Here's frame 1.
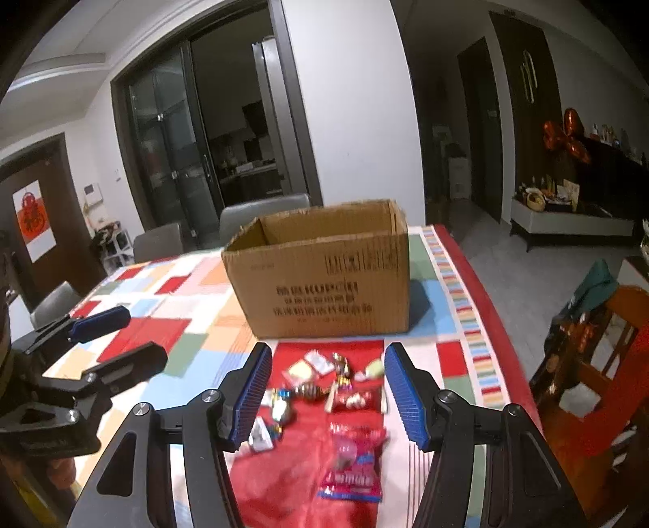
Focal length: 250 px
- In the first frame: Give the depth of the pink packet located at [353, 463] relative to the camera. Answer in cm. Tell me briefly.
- Looks like 17.9 cm.
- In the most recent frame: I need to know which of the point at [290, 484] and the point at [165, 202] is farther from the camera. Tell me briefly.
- The point at [165, 202], by depth.
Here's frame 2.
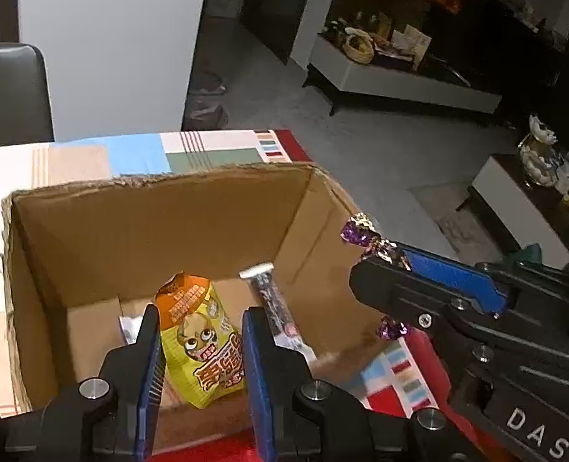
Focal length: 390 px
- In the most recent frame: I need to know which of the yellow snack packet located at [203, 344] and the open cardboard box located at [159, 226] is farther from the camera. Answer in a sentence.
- The open cardboard box is the farther one.
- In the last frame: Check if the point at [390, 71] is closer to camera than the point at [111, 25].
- no
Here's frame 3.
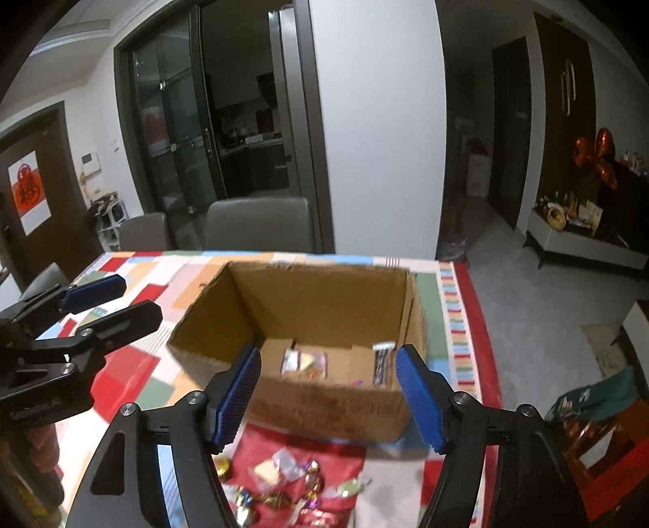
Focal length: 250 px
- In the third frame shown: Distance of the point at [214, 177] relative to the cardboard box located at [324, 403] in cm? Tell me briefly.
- Around 164.0 cm, point to point.
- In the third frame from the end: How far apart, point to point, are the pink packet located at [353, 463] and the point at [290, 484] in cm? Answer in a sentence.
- It's about 7.0 cm.
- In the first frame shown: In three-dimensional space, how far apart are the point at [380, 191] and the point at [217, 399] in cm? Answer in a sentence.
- I'd say 141.8 cm.
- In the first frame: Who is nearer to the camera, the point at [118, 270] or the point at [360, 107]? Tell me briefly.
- The point at [118, 270].
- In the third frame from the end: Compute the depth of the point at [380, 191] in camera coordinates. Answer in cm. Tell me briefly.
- About 134.0 cm from the camera.
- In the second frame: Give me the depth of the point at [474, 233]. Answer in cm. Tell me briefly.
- Approximately 198.4 cm.
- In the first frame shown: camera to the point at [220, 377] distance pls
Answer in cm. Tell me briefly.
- 31.8 cm from the camera.
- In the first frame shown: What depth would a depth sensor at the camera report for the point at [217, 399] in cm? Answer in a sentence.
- It's about 7.2 cm away.
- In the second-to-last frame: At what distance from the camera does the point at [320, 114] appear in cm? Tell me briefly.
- Estimated at 227.5 cm.
